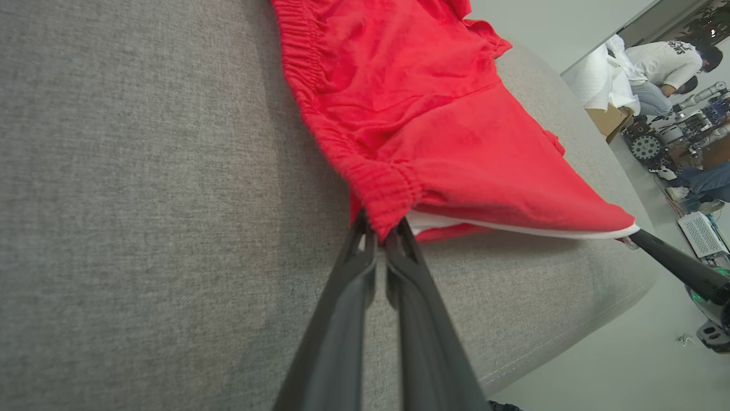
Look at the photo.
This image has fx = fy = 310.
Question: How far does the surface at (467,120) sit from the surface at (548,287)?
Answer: 14.9 centimetres

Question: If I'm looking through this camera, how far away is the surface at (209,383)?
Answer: 10.1 centimetres

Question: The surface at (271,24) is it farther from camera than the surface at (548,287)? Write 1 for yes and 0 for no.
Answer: 0

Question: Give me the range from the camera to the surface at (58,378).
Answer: 8.1 centimetres

